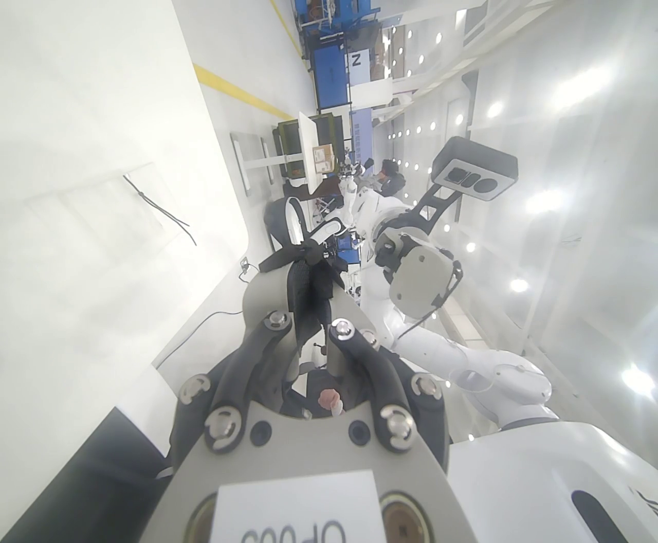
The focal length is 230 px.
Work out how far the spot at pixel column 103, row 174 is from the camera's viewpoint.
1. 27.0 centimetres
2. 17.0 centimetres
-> 1.
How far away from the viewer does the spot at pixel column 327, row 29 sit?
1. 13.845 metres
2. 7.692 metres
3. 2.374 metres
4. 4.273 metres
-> 4.
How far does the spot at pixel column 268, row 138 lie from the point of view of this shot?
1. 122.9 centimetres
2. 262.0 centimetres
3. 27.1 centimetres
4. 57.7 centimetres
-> 2.
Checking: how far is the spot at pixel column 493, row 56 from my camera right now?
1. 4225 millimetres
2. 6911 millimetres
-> 1.
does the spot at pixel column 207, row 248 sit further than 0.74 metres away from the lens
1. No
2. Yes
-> 1.
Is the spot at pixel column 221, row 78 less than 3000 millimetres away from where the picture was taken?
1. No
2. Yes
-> 2.
